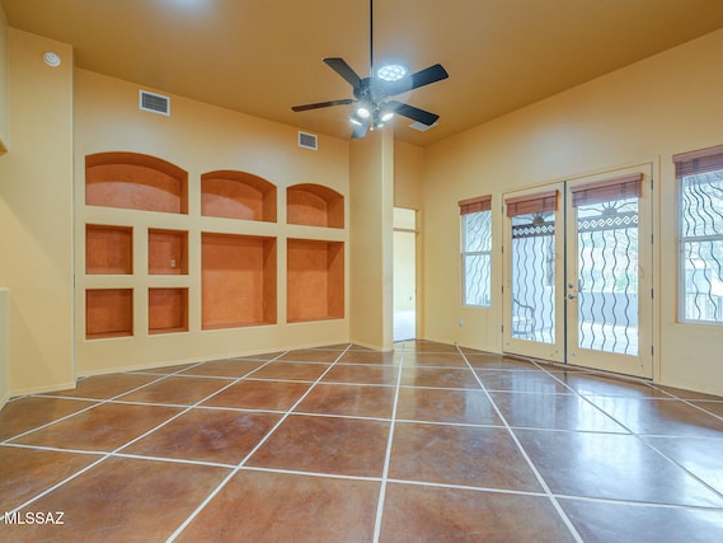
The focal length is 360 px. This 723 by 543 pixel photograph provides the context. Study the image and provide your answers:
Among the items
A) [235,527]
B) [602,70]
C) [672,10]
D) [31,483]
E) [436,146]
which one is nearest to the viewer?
[235,527]

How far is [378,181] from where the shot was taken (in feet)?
18.9

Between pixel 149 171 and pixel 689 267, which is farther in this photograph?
pixel 149 171

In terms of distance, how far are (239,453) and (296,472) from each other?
0.49 meters

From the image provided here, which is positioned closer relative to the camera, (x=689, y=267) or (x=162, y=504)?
(x=162, y=504)

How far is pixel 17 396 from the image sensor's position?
359 cm

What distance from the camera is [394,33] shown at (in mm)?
3699

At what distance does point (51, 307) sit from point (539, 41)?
5.82 metres

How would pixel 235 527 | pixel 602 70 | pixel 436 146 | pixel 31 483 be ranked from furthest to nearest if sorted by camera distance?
pixel 436 146, pixel 602 70, pixel 31 483, pixel 235 527

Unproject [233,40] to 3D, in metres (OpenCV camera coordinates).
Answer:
(-1.36, -2.45, 3.83)

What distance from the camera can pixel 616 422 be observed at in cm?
298

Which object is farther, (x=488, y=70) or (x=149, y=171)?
(x=149, y=171)

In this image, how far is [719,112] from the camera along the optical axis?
3.64 metres

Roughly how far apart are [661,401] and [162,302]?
242 inches

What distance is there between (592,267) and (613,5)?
277 cm

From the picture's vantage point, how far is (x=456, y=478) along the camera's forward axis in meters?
2.18

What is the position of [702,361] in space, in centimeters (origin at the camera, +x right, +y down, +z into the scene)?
(350, 93, 374)

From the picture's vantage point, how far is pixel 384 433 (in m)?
2.79

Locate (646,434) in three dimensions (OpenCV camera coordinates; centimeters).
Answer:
(217, 124, 277)

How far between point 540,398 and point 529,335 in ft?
6.08

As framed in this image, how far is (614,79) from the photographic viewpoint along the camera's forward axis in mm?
4370

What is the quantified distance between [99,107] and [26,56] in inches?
30.8

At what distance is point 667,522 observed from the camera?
180 centimetres
